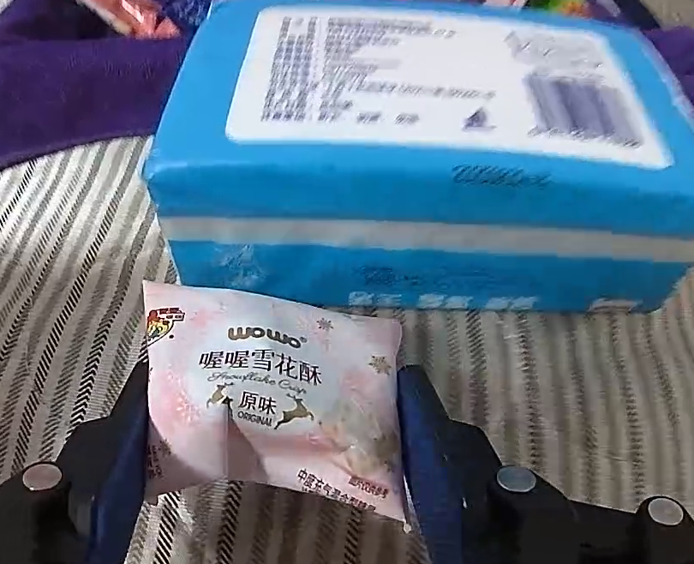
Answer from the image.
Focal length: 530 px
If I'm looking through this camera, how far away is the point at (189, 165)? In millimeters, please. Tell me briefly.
Measured from the camera, the point at (189, 165) is 114 millimeters away.
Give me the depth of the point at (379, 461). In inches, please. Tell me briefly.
The range from the camera to the point at (379, 461) is 4.0 inches.
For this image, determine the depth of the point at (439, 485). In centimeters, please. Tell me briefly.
The point at (439, 485) has a depth from the camera of 8.6 centimeters.
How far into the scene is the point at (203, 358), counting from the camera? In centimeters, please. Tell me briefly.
Seen from the camera, the point at (203, 358) lies at a depth of 10.0 centimeters.
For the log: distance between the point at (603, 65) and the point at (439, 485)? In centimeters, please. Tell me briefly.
Taking depth into account, the point at (603, 65) and the point at (439, 485) are 12.8 centimeters apart.
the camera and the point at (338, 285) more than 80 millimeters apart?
Yes.
